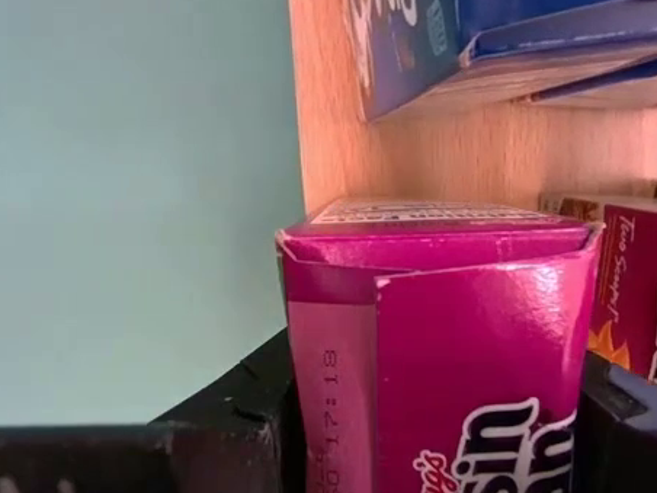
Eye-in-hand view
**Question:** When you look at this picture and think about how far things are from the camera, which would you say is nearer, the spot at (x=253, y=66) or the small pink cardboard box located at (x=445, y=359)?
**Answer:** The small pink cardboard box located at (x=445, y=359) is nearer.

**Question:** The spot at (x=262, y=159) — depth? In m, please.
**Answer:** It's about 0.247 m away.

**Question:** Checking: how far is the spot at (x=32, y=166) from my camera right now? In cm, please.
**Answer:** Estimated at 24.2 cm.

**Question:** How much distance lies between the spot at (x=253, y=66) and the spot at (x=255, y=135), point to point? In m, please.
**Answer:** ~0.034 m

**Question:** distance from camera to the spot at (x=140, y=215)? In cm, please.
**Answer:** 24.8 cm from the camera.

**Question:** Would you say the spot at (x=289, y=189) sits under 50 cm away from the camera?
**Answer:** yes

